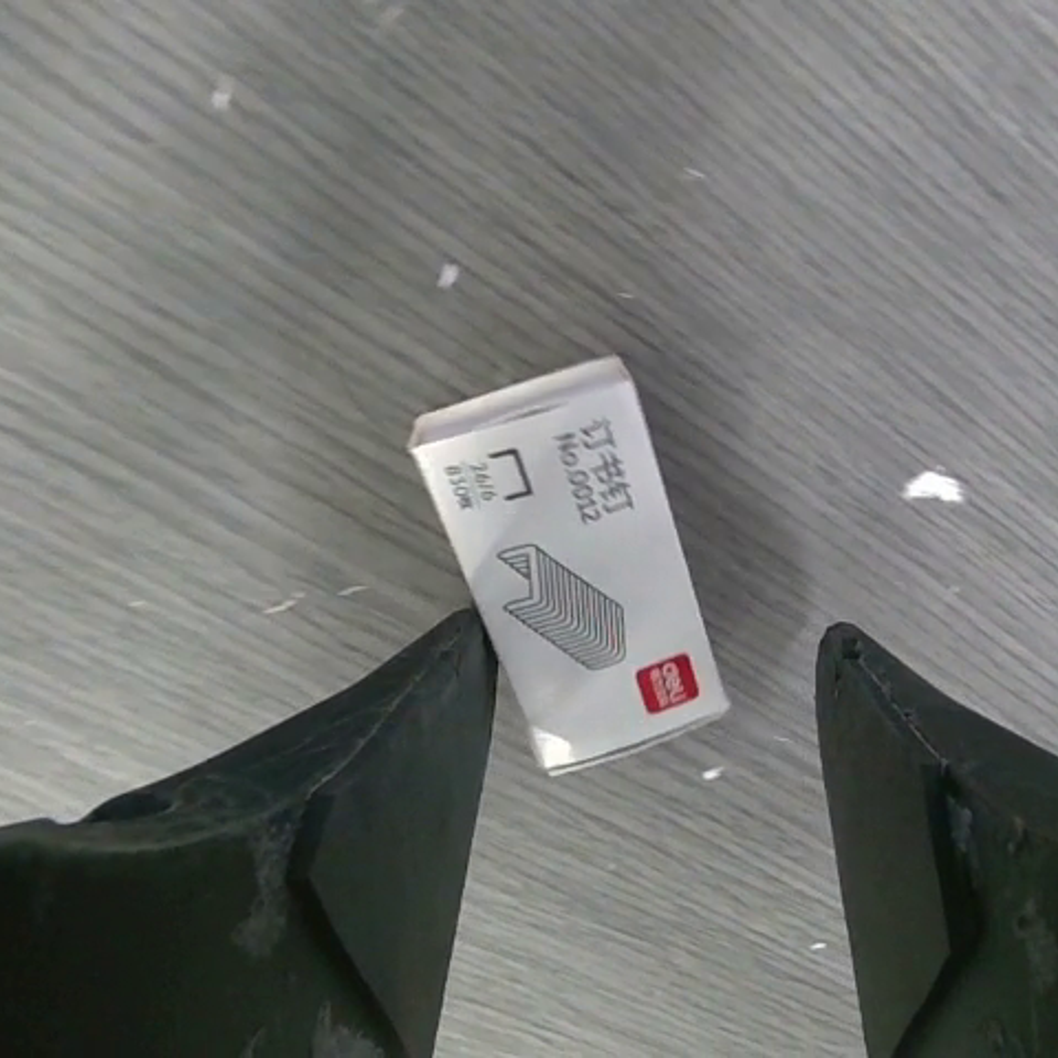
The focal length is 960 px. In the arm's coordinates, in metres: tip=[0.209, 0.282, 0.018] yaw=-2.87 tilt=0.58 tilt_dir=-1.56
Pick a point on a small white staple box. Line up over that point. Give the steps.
Small white staple box: at (538, 463)
Where the gripper would land: (651, 640)
Gap right in the picture ≈ -0.016 m
Gap up in the picture ≈ 0.032 m
Picture right, in the arm's axes = (cos(yaw), sin(yaw)) = (cos(-2.87), sin(-2.87)) = (-0.963, -0.268)
Picture up, in the arm's axes = (-sin(yaw), cos(yaw)) = (0.268, -0.963)
Move = gap right × picture right + gap up × picture up = -0.016 × (-0.963, -0.268) + 0.032 × (0.268, -0.963) = (0.024, -0.027) m
New position = tip + move = (0.209, 0.282) + (0.024, -0.027) = (0.233, 0.255) m
Length of the move = √(0.024² + (-0.027)²) = 0.036 m
Lined up before moving (within 0.02 m)? 0.036 ≥ 0.02, so no
